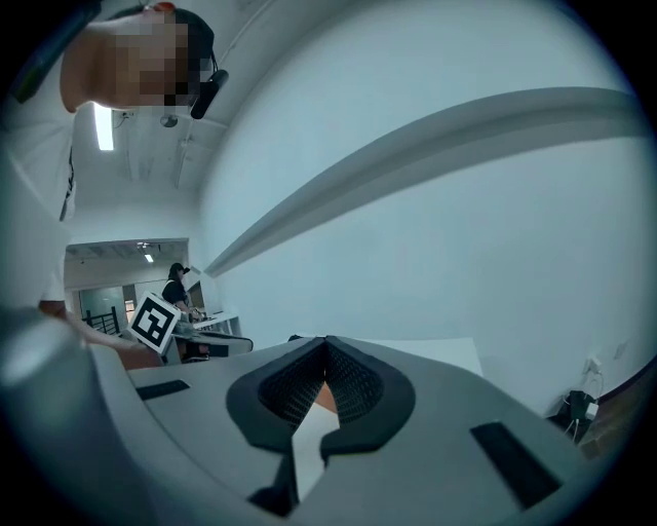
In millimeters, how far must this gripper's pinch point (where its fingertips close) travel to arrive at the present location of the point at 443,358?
462

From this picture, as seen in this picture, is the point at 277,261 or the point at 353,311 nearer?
the point at 353,311

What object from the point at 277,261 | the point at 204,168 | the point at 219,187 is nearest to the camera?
the point at 277,261

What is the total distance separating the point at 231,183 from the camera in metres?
1.26

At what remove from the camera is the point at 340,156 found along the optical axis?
561mm

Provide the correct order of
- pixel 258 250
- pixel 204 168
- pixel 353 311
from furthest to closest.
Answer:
pixel 204 168 > pixel 258 250 > pixel 353 311

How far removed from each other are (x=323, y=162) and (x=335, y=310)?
2.441 ft

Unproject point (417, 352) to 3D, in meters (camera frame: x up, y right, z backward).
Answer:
(-0.291, 0.276, -0.404)

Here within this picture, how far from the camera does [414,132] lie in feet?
1.41

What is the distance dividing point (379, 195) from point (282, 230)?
690mm

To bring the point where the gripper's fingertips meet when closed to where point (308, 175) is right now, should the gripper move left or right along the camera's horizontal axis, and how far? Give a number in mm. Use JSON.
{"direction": "left", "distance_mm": 89}

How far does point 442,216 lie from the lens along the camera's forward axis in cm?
50.2

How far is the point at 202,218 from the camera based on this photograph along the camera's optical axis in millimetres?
2107

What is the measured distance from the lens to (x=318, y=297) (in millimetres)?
896

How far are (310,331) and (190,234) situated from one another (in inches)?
111.53

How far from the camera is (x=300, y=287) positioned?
98.5 cm

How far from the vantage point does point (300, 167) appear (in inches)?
27.62

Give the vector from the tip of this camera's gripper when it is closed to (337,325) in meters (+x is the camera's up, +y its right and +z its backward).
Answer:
(-0.313, 0.053, -0.725)

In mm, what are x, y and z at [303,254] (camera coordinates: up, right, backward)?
(36, -159, -948)

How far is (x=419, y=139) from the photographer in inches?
18.37

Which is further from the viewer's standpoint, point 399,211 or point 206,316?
point 206,316

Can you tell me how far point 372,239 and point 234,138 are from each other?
1809 mm

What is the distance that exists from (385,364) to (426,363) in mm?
23

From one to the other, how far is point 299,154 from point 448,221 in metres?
0.75

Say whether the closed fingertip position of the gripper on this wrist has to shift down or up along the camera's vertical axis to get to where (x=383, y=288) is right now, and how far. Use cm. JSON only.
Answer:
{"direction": "down", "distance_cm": 7.3}

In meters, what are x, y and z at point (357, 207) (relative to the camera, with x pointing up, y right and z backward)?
(0.255, 0.138, -0.713)

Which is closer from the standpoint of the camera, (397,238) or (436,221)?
(436,221)
